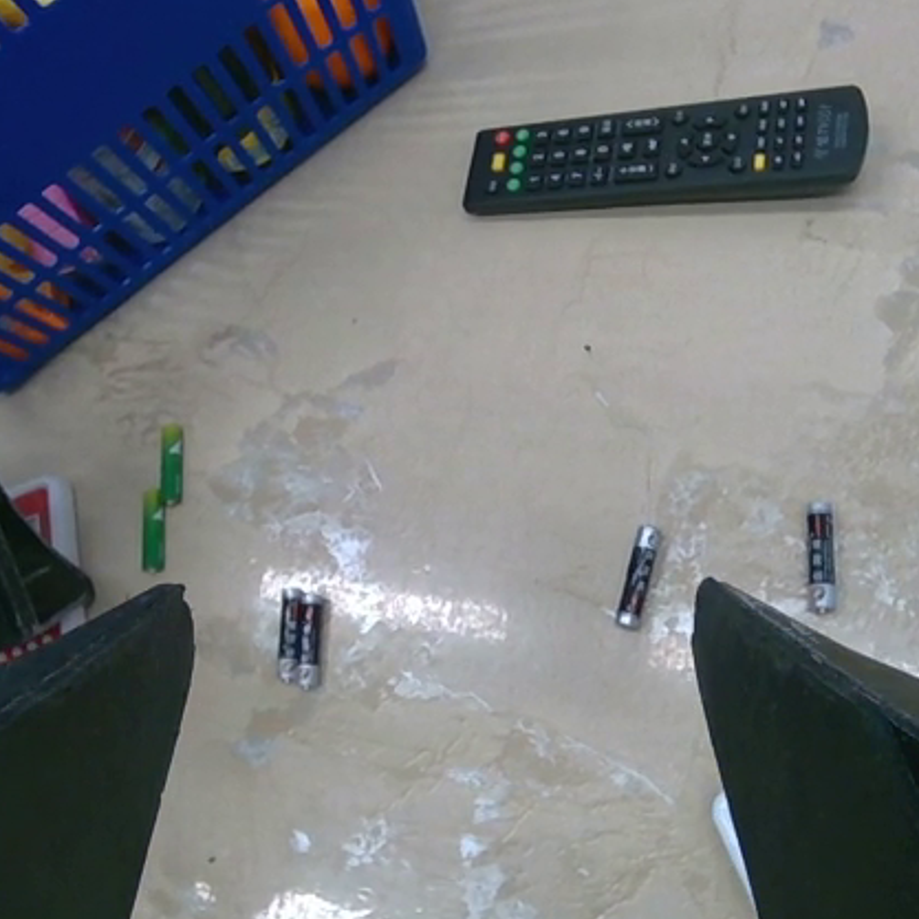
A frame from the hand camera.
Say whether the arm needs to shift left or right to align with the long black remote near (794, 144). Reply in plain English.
The long black remote near (794, 144) is positioned to the gripper's right.

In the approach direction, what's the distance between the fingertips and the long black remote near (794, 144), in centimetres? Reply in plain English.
Moving straight along its axis, the tool tip reaches the level of the long black remote near (794, 144) after 27.6 centimetres.

